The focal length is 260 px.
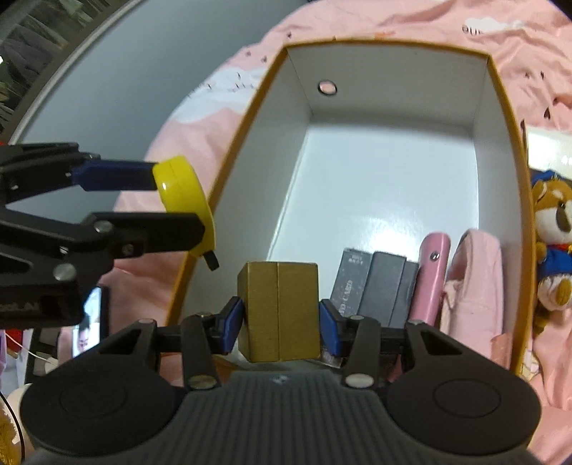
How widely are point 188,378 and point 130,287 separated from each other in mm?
179

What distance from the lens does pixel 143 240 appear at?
93 mm

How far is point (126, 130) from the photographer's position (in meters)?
1.045

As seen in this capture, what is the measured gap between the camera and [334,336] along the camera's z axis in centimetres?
10.3

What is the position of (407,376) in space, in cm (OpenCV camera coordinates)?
(3.1, 3.3, 5.5)

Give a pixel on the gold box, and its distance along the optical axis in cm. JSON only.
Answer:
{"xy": [279, 311], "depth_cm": 13.2}

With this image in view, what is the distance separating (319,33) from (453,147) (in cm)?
36.5

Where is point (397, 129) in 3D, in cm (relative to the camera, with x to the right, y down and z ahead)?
(13.9, -13.4, 28.0)

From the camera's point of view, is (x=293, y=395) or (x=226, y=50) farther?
(x=226, y=50)

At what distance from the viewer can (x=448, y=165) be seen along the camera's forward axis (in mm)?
245

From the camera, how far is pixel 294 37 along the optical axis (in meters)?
0.425

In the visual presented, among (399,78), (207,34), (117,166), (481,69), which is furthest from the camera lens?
(207,34)

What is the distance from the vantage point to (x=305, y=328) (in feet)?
0.431

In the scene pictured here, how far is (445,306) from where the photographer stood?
0.144 meters

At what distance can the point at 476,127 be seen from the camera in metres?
0.224

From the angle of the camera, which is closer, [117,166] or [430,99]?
[117,166]

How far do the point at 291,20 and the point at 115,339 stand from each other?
668mm

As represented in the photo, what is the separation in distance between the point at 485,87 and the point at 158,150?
365 mm
